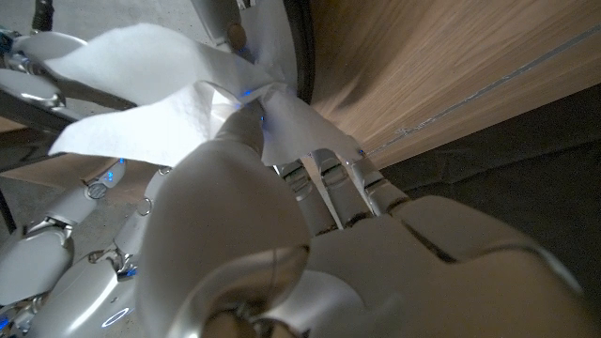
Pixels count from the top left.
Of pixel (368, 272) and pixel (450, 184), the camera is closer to pixel (368, 272).
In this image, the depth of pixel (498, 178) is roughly 450 millimetres.
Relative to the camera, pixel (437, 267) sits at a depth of 52 millimetres.
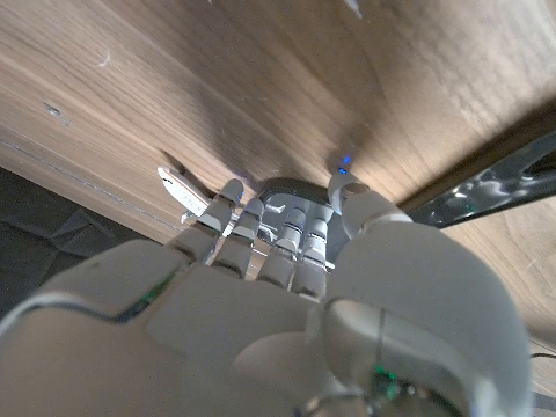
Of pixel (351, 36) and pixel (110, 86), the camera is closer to pixel (351, 36).
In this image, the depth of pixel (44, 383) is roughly 44 millimetres.
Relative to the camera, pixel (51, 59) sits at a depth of 122 millimetres.
